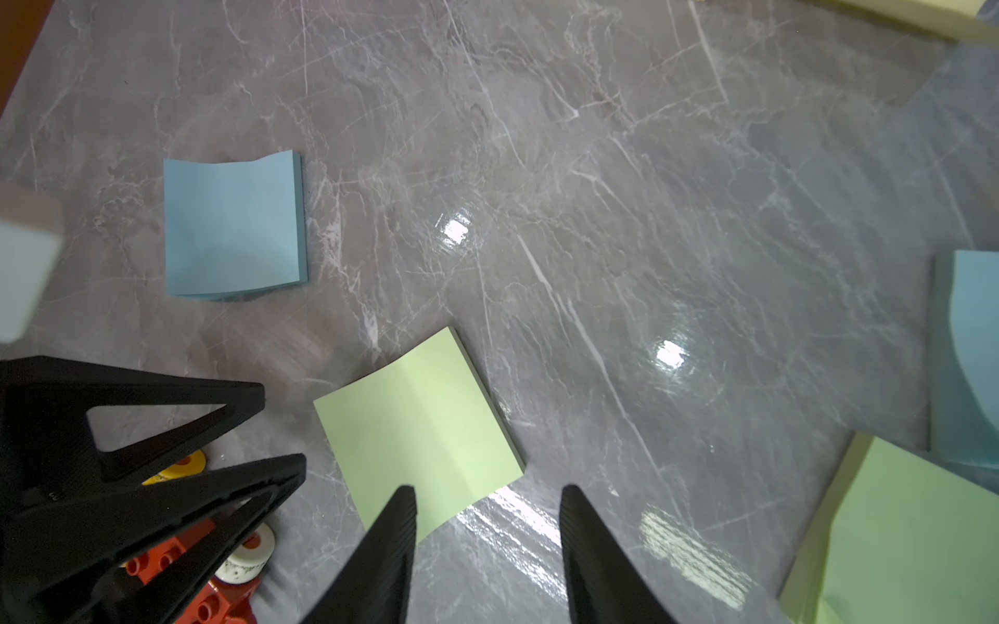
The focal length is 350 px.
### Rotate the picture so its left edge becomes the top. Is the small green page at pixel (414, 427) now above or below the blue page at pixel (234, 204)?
Below

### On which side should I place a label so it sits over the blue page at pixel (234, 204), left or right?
Left

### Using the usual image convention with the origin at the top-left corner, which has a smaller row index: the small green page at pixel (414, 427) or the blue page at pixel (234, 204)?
The blue page

